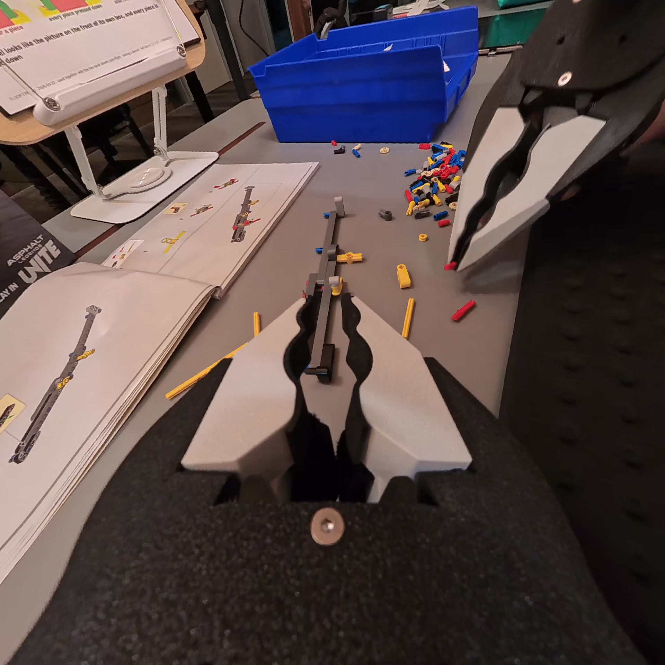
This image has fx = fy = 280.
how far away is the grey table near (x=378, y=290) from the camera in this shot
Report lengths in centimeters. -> 24.3
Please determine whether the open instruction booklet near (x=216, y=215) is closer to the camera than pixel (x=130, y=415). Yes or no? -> no
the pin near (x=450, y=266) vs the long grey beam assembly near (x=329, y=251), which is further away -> long grey beam assembly
